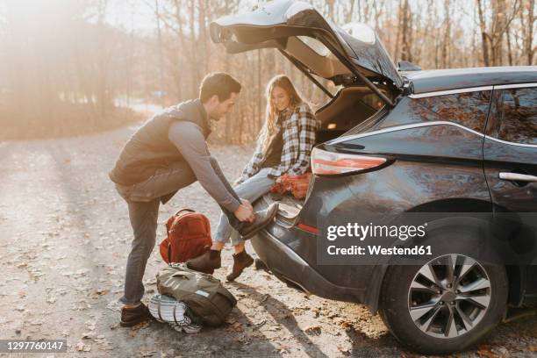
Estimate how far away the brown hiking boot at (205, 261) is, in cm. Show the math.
Opposite edges: (187, 267), (221, 251)
True span: about 34.4 cm
Span in pixels = sqrt((221 - 187)^2 + (267 - 251)^2) = 38 px
Focal length: about 440 px
Distance = focal length * true span / span in pixels = 440 * 34.4 / 38 = 398.3 cm
